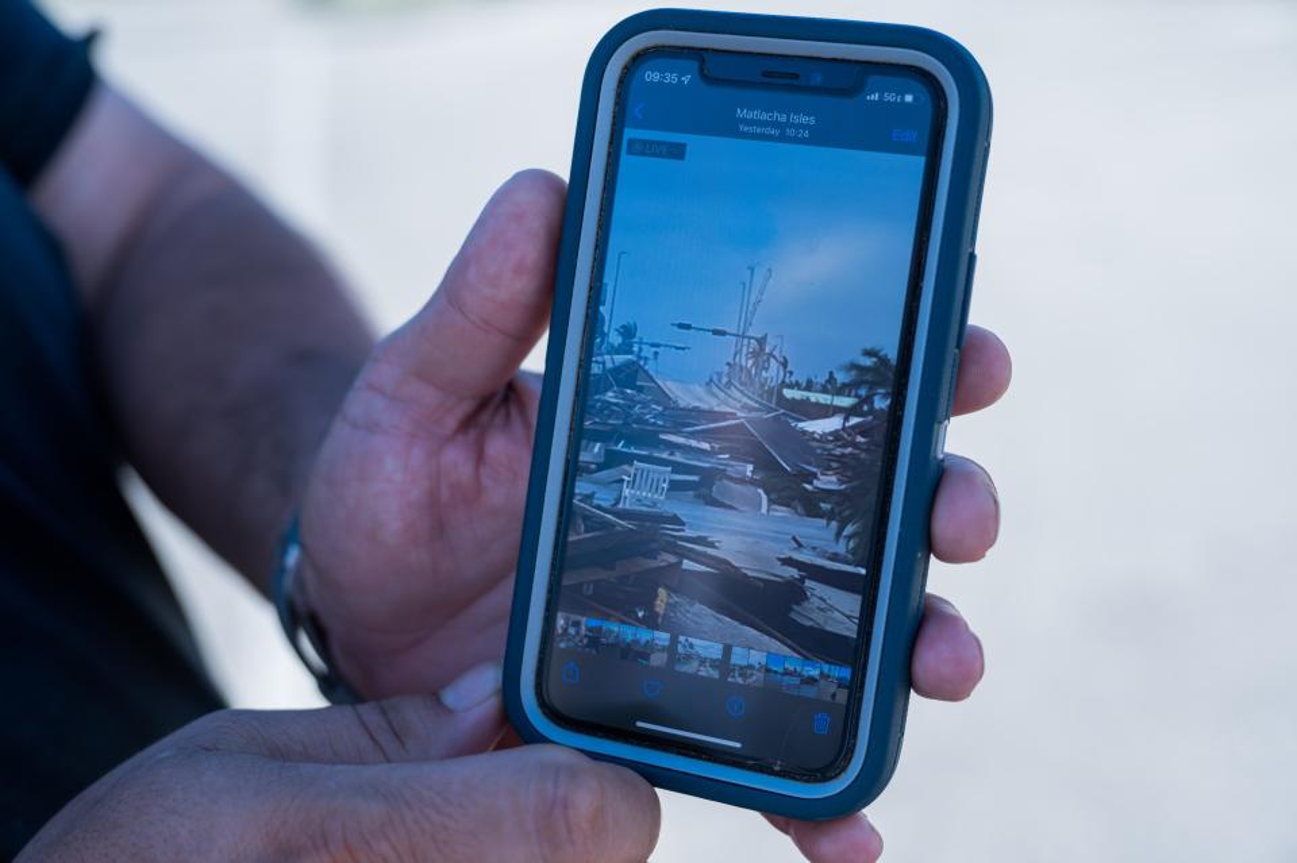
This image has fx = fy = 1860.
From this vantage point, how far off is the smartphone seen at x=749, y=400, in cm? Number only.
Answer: 36.7
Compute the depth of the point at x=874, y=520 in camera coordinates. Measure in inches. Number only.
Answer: 14.3
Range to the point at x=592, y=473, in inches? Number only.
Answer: 14.9
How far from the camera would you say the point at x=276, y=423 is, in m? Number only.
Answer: 0.469
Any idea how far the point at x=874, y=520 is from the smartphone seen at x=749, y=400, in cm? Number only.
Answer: 3.4
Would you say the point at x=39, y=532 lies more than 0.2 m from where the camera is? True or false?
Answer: True
